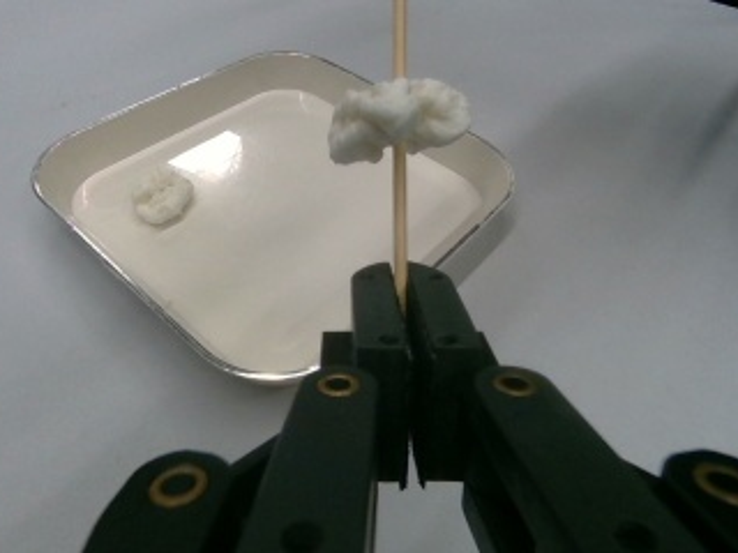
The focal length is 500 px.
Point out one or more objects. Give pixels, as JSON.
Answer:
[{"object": "thin wooden skewer", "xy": [400, 217]}]

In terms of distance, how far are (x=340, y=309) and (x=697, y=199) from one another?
181 mm

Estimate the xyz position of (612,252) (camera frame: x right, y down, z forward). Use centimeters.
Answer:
(10.0, -1.0, 21.2)

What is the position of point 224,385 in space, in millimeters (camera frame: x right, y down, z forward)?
(-45, 34, 155)

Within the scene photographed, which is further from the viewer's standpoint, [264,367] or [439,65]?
[439,65]

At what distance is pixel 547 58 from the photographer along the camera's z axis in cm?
32.1

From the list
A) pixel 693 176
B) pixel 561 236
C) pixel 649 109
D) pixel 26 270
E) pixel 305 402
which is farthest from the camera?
pixel 649 109

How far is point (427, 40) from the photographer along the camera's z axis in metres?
0.32

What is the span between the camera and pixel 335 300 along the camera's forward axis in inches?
7.05

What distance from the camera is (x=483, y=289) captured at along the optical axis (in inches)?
7.56

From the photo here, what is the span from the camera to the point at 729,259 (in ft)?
0.71

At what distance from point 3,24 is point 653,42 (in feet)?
1.37

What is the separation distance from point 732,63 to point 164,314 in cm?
38.5

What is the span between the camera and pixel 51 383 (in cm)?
14.9

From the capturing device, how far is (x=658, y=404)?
6.58 inches

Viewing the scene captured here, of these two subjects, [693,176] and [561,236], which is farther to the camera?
[693,176]

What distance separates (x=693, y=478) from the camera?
0.192ft

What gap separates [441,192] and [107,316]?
0.14m
